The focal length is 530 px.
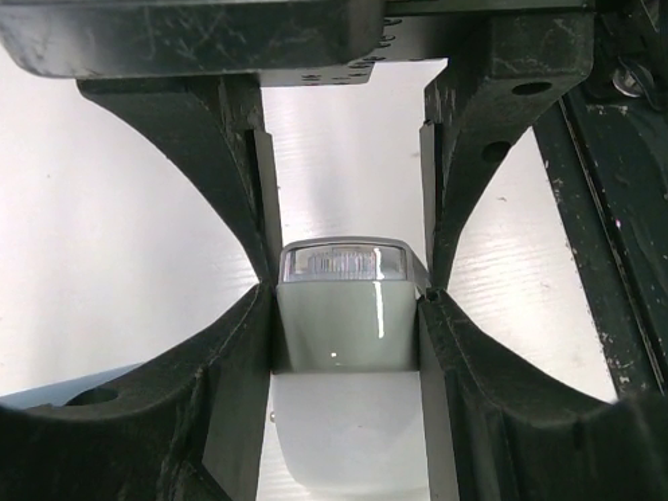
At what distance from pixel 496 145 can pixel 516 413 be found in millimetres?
91

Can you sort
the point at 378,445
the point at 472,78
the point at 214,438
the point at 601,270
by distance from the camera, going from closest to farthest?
1. the point at 214,438
2. the point at 472,78
3. the point at 378,445
4. the point at 601,270

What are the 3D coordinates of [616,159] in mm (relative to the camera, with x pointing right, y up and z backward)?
(204, 66, -363)

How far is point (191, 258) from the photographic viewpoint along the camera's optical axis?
364 millimetres

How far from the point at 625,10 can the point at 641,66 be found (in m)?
0.05

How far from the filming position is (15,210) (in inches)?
15.29

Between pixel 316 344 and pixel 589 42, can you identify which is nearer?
pixel 589 42

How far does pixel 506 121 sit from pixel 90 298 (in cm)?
31.7

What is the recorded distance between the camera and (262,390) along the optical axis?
0.13 metres

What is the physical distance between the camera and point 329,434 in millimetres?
162

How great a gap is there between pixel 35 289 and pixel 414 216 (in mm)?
259

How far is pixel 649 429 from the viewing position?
0.04m

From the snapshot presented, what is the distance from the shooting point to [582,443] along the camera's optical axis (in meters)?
0.04

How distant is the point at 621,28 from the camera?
0.39 meters

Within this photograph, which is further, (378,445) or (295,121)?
(295,121)

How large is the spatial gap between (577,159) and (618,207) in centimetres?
4.7

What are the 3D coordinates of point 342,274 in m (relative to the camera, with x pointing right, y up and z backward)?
(0.002, -0.006, -0.140)

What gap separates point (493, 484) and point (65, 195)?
15.48 inches

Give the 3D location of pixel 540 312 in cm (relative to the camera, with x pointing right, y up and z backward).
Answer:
(13.3, -4.0, -33.1)

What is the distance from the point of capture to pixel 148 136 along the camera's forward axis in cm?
12.9

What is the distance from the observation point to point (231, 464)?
0.10 metres

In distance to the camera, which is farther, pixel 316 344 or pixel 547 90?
pixel 316 344

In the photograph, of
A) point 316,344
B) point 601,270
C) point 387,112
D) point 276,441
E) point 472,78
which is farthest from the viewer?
point 387,112
